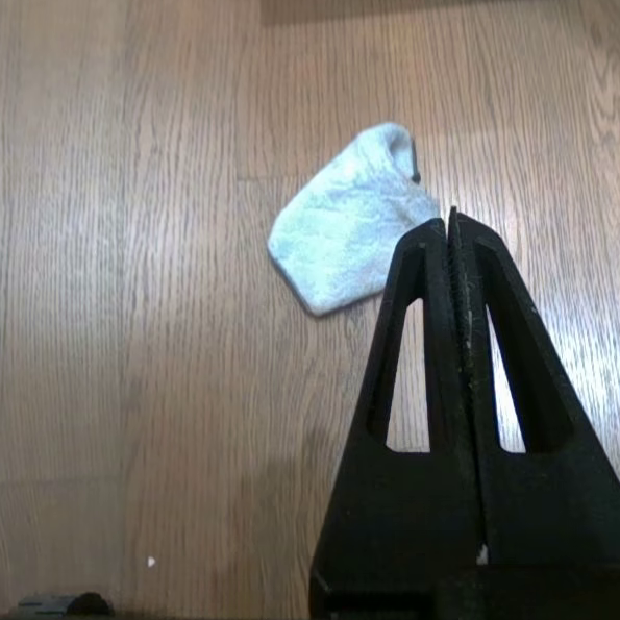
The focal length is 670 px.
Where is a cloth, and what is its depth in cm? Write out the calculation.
Position in the image: (350, 218)
Opposite edges: (293, 288), (416, 165)
Size in pixels = √((416 - 293)² + (288 - 165)²) = 174 px
True size ≈ 17.2 cm
Depth = focal length · true size / size in pixels = 670 · 17.2 / 174 = 66.2 cm
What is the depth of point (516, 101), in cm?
71.2
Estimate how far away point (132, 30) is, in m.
0.769
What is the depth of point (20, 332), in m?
0.689
